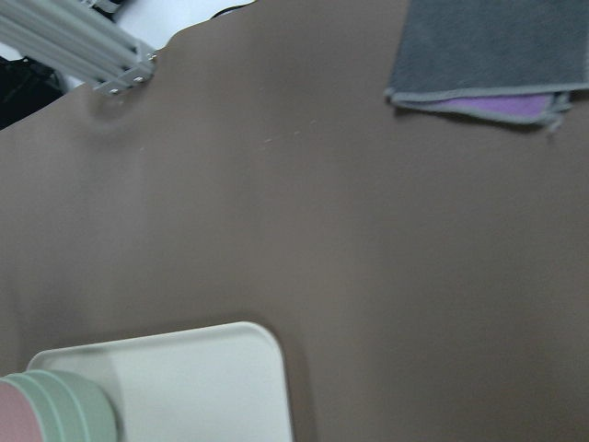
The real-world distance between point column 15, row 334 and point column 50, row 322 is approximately 61 mm.
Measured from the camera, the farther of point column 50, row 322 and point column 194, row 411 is point column 50, row 322.
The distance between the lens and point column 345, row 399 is 321 mm.
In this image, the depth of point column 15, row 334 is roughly 485 mm.
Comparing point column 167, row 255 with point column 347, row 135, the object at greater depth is point column 167, row 255.
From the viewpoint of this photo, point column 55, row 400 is 340 mm away.
